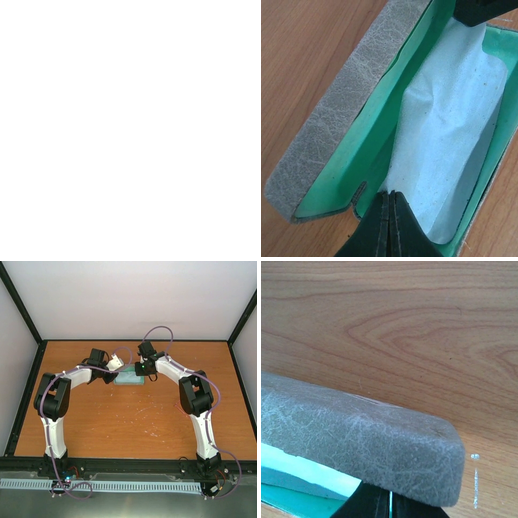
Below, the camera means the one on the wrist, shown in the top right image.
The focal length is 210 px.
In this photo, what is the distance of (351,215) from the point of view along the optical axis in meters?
0.14

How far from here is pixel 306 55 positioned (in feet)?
0.62

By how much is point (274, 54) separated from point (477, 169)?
20.1cm

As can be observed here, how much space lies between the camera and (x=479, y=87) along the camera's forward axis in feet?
0.48

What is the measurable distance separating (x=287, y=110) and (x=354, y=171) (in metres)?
0.08

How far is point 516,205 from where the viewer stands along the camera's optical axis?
131 mm

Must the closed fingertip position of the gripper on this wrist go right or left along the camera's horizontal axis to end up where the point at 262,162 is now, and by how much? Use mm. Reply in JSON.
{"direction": "left", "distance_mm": 101}

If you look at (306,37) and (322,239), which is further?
(306,37)

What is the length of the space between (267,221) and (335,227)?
53 millimetres

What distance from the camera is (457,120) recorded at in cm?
14.1

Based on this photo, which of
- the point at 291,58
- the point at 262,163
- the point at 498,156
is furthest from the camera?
the point at 291,58

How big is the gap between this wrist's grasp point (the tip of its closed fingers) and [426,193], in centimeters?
4.3

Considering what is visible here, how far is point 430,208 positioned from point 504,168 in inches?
2.23

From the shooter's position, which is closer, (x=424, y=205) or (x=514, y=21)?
(x=424, y=205)

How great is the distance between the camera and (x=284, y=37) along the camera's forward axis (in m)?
0.20

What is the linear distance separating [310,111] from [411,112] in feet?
0.30

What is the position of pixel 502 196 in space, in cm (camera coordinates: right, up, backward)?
(7.2, -4.4, -13.4)

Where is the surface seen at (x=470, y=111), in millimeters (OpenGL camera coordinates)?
(55, 12, -144)

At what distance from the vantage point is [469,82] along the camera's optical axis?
0.479ft

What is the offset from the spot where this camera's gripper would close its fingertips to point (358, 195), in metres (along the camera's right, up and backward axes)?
(-0.021, -0.010, -0.046)

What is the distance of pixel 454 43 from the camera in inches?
5.25

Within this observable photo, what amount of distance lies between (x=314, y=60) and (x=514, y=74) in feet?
0.53

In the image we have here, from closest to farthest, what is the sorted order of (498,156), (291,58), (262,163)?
(498,156)
(262,163)
(291,58)

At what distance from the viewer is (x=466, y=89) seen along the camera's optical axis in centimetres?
14.4

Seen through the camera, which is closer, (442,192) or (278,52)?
(442,192)

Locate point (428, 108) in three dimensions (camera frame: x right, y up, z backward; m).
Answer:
(0.025, 0.013, -0.132)

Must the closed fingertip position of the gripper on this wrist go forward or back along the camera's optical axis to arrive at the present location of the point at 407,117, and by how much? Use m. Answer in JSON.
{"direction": "forward", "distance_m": 0.024}
